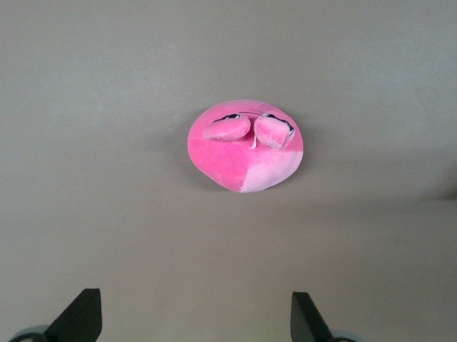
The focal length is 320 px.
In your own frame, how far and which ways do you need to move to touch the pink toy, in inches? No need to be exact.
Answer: 2 in to the right / 4 in up / 11 in forward
